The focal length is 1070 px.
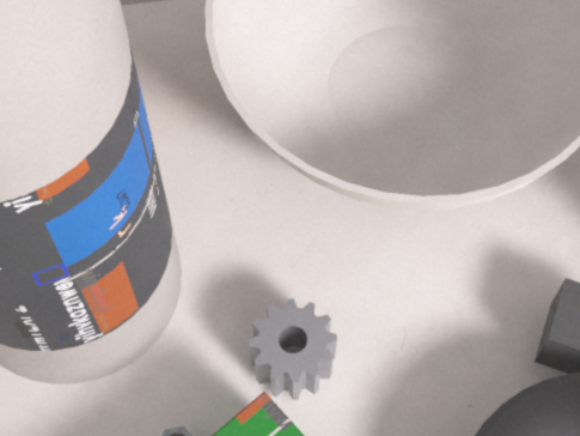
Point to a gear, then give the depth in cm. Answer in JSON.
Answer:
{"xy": [292, 334], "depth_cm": 42.6}

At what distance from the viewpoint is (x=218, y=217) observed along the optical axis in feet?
1.522

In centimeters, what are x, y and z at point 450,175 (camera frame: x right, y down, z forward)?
(7.0, -1.8, 46.2)

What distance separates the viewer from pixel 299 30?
491 millimetres

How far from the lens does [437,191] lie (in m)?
0.450

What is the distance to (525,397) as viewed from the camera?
39.5 cm

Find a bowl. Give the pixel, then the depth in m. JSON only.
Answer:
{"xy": [416, 52], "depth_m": 0.497}

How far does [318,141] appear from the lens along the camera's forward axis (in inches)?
18.49

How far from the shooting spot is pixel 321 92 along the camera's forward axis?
48.6 centimetres

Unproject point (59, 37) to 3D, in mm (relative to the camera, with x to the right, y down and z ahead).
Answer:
(-54, -42, 255)

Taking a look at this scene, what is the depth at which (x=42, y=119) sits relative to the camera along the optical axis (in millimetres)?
272

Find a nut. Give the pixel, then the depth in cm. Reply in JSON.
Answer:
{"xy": [171, 435], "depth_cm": 41.8}

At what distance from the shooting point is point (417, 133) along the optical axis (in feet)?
1.566
